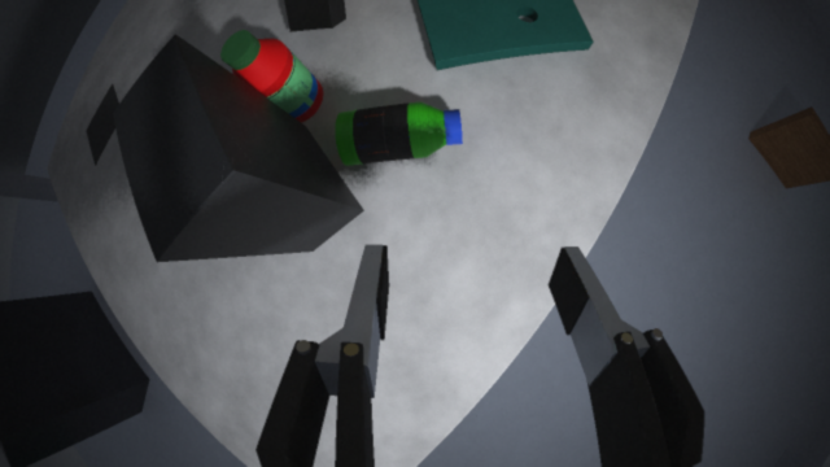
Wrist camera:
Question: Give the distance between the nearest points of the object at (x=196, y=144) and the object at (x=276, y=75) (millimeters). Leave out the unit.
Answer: 6

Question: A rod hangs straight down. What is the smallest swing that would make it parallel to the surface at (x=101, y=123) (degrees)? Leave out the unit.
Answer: 90

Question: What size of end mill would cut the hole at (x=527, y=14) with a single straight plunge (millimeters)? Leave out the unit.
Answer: 22

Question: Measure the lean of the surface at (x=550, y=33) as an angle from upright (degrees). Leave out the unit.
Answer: 90

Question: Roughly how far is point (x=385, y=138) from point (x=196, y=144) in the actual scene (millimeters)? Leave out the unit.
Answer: 154

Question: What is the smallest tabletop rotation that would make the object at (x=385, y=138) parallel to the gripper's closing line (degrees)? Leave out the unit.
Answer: 4

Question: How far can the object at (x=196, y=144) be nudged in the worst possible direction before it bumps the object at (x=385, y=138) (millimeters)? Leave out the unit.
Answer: 13

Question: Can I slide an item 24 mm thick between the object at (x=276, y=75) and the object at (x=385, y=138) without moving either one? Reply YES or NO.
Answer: YES

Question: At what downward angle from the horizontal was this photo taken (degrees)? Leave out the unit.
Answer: 82

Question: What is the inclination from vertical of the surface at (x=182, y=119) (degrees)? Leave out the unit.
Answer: 90

